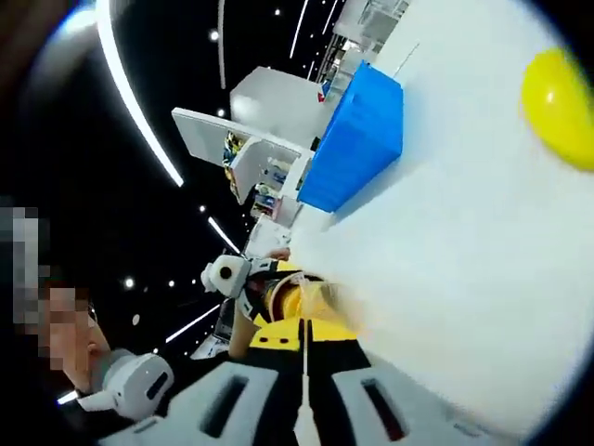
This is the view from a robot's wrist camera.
Check: the surface at x=403, y=165 nearer than 0.3 ft to camera? Yes or no?
=> No.
How far back from the lens is the surface at x=290, y=83, in feet?
=> About 9.5 ft.
I need to know which of the surface at x=329, y=146 and the surface at x=275, y=132 is farther from the camera.
=> The surface at x=275, y=132.
Please tell me the depth of the surface at x=221, y=113 as seen from the camera. In feet, please.
=> About 9.5 ft.
How far does the camera sit from the surface at x=238, y=100, in feet?
=> About 8.8 ft.
Can you estimate how far the surface at x=238, y=100 is from the surface at x=333, y=76, in feet?
=> About 5.3 ft.
Given 10 ft, is the surface at x=333, y=76 nearer the camera than that? Yes or no?
=> Yes.
